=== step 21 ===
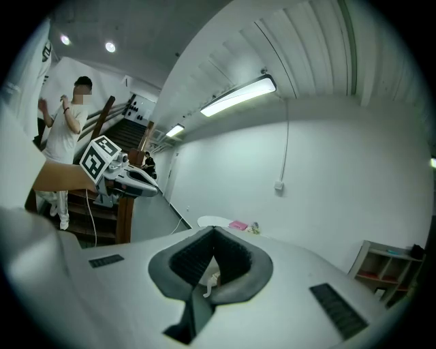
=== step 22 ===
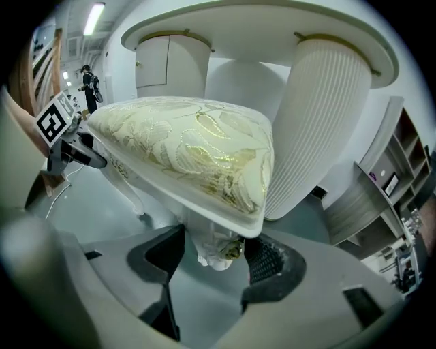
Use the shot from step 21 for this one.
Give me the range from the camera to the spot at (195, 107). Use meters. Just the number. 1.84
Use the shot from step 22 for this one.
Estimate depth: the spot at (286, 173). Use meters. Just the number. 0.30
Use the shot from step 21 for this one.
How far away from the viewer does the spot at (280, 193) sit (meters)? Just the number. 0.98
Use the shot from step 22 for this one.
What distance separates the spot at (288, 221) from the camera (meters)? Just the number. 0.44
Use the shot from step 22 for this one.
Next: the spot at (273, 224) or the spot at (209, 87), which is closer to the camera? spot at (273, 224)
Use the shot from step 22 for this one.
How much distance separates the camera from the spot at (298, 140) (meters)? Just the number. 0.24
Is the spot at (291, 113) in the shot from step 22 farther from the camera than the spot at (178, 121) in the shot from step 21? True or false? False
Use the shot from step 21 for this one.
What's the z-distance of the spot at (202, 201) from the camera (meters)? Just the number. 1.85
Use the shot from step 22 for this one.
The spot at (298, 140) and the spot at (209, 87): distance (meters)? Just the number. 0.76
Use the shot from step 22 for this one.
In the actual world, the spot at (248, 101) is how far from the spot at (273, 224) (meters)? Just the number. 0.75
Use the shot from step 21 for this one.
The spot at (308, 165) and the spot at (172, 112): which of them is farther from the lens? spot at (172, 112)
